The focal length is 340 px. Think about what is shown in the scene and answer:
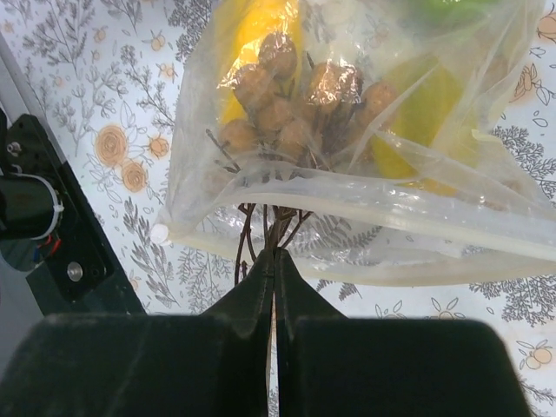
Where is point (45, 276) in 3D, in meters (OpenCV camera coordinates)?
(-0.252, 0.070, 0.366)

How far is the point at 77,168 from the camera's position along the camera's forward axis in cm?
34.4

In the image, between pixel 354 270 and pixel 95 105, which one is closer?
pixel 354 270

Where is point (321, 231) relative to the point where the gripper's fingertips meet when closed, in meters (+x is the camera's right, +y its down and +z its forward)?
(0.035, -0.004, 0.117)

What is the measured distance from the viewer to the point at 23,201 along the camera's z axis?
0.308 m

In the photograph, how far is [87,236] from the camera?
0.337m

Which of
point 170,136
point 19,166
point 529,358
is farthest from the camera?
point 19,166

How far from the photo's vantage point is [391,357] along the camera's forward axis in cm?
3.1

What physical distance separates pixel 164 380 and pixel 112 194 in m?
0.338

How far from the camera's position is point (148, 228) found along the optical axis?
319 mm

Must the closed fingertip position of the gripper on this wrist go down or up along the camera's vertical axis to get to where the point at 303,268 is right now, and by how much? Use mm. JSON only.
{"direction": "down", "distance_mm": 25}

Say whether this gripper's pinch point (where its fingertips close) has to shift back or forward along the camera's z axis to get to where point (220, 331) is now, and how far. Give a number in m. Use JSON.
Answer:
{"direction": "back", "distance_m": 0.114}

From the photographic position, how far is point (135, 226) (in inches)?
12.75

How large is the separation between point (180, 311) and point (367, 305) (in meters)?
0.167

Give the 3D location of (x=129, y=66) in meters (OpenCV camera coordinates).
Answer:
(-0.139, -0.137, 0.318)

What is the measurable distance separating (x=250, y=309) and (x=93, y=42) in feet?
1.174

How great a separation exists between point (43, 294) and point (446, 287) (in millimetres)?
399

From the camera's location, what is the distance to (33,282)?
373 millimetres

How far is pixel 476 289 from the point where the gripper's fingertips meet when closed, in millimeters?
165

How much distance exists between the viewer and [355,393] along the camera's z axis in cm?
3.0

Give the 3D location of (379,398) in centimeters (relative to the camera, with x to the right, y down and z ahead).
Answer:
(0.9, 1.6, 2.9)

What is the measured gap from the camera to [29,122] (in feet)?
1.168

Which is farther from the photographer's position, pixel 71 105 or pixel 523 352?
pixel 71 105

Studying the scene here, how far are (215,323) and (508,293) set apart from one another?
0.835 ft

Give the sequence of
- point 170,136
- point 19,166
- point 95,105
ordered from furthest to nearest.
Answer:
1. point 19,166
2. point 95,105
3. point 170,136

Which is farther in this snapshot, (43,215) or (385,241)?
(43,215)
